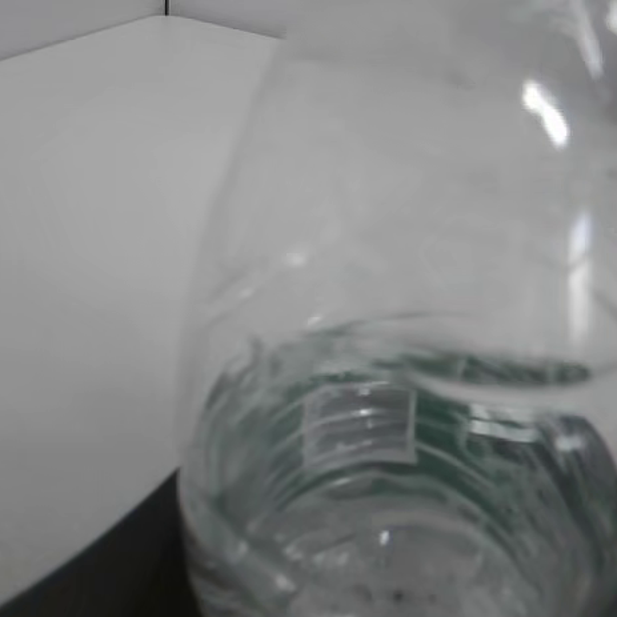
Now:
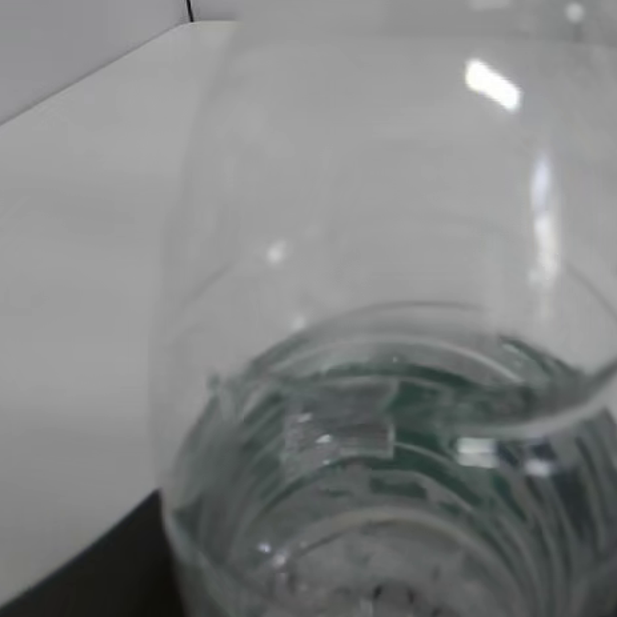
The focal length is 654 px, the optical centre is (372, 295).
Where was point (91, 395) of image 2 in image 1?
[28, 325]
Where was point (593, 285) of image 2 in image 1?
[507, 304]
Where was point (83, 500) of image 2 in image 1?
[14, 415]
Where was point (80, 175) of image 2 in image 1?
[30, 126]
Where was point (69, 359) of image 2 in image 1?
[8, 290]
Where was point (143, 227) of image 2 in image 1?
[91, 185]
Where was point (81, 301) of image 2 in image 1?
[24, 241]
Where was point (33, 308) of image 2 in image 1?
out of view
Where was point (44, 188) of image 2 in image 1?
out of view
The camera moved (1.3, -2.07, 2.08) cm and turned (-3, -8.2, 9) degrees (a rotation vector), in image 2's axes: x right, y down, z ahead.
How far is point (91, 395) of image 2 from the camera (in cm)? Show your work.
Same point in image 1: (28, 325)
Lens distortion: small
With the camera's turn undone = (28, 325) rotated by (3, 8.2, -9) degrees = (146, 333)
Parallax in y = 333 - 395 = -62 px
Pixels from centre = 333 - 295 = 38 px
Depth = (focal length * move down - pixels from centre * move ahead) / parallax = (654 * (-2.07) - 38 * 2.08) / (-62) = (-1353.78 - 79.04) / (-62) = -1432.82 / (-62) = 23.1 cm
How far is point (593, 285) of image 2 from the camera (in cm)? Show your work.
Same point in image 1: (507, 304)
Lens distortion: small
With the camera's turn undone = (507, 304) rotated by (3, 8.2, -9) degrees = (605, 240)
Parallax in y = 240 - 285 = -45 px
Pixels from centre = 240 - 295 = -55 px
Depth = (focal length * move down - pixels from centre * move ahead) / parallax = (654 * (-2.07) - (-55) * 2.08) / (-45) = (-1353.78 - (-114.4)) / (-45) = -1239.38 / (-45) = 27.5 cm
